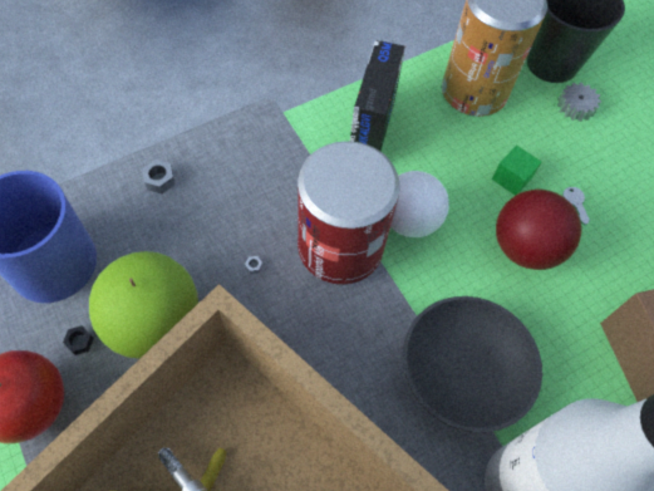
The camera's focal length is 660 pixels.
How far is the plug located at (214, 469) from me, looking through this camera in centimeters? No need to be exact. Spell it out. Forty-seven centimetres.
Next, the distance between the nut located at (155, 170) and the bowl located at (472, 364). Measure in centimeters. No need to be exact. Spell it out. Thirty-two centimetres.
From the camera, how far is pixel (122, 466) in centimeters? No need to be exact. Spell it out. Forty-eight centimetres.
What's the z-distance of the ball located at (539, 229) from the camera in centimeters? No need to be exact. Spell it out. Fifty-two centimetres.
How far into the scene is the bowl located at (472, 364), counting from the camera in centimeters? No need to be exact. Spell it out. Fifty-three centimetres.
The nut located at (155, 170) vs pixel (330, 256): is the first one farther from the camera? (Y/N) Y.
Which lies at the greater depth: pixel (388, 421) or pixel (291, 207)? Pixel (291, 207).
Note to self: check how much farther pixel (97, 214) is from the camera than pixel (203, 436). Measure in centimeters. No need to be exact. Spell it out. Eight centimetres.
